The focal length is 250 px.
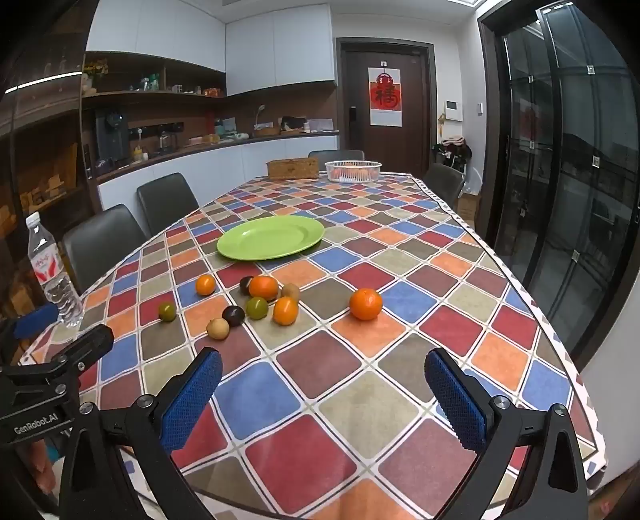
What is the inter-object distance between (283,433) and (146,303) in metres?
0.31

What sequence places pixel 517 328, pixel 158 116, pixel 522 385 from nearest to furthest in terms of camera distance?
1. pixel 522 385
2. pixel 517 328
3. pixel 158 116

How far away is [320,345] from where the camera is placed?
25.7cm

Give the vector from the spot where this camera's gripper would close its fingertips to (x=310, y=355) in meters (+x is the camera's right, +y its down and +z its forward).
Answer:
(-0.015, 0.046, 0.117)

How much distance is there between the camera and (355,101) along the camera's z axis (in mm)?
2014

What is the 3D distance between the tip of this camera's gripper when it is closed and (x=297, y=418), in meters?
0.10

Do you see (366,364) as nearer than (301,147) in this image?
Yes

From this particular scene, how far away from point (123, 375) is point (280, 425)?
20.7 centimetres

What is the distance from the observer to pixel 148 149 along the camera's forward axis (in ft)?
4.17

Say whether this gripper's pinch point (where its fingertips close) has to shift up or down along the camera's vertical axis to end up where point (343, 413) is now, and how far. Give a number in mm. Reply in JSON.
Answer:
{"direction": "down", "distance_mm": 81}

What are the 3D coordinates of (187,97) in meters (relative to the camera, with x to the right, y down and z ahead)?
(-1.102, -1.440, 1.366)

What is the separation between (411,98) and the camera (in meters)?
1.91

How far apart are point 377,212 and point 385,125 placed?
2070 mm

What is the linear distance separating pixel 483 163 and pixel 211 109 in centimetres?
259.8

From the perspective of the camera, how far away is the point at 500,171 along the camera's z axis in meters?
1.44

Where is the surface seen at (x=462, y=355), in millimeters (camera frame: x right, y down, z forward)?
(151, 87, 227)

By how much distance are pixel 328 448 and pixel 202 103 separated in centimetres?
258.1

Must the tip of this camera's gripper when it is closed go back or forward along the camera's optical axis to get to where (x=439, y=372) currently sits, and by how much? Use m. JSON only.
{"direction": "back", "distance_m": 0.039}

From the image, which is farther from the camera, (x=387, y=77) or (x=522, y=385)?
(x=387, y=77)

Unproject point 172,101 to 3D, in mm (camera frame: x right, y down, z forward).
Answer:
(-1198, -1382, 1302)

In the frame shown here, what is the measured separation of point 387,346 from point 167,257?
1.573 ft

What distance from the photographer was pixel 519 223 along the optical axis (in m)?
1.34

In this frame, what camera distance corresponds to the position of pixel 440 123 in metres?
1.86

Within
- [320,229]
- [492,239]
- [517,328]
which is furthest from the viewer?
[492,239]

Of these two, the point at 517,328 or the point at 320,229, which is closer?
the point at 517,328

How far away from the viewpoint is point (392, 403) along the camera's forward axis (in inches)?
7.57

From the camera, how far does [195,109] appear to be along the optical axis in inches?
66.50
